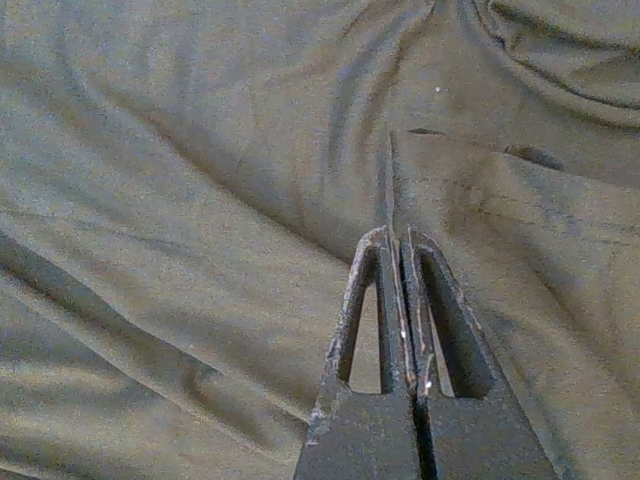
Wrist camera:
(1) How far from the surface at <192, 310> is the garment at <95, 199>?
Options: 4 inches | 3 inches
Solution: 3 inches
(2) What is the distance between the camera and the garment at <95, 199>?
Options: 18 inches | 13 inches | 9 inches
Solution: 9 inches
(3) Is the surface at <221, 479> further away from the camera than the surface at <471, 163>?
Options: Yes | No
Solution: Yes
(4) Less than 14 inches between the lens and the surface at <308, 379>?
Options: Yes | No
Solution: Yes
